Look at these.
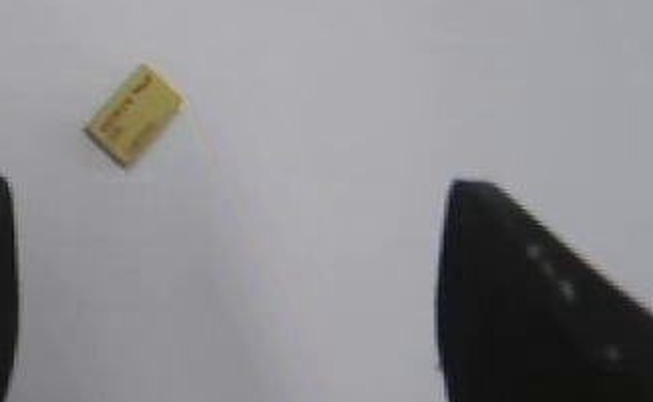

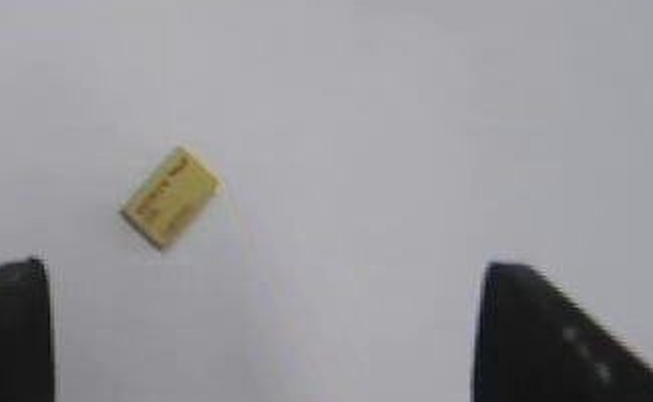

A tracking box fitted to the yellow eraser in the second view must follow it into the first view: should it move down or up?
Up.
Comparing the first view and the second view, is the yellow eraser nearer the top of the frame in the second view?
No.
